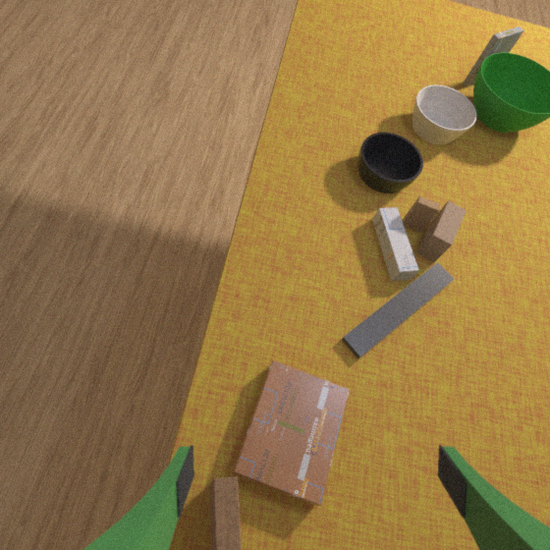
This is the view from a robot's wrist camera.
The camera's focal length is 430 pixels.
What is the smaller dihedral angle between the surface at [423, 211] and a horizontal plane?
around 89°

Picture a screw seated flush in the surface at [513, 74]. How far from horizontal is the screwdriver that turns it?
around 21°

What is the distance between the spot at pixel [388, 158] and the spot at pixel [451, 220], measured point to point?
around 174 mm

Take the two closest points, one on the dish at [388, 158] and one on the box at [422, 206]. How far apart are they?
around 42 mm

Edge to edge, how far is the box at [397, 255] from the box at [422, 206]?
around 15 mm

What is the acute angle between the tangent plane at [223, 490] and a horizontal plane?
around 0°

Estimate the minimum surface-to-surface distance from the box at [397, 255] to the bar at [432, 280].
around 6 mm

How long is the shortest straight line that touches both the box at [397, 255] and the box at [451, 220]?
around 25 mm

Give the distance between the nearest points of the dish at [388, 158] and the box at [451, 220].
around 62 mm

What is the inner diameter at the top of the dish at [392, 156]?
around 96 mm

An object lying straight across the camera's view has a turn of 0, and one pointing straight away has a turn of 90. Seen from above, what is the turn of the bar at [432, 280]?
around 39°

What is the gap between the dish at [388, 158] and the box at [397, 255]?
around 41 mm

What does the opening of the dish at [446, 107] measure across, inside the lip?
around 105 mm

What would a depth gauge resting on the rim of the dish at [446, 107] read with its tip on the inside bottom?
around 47 mm

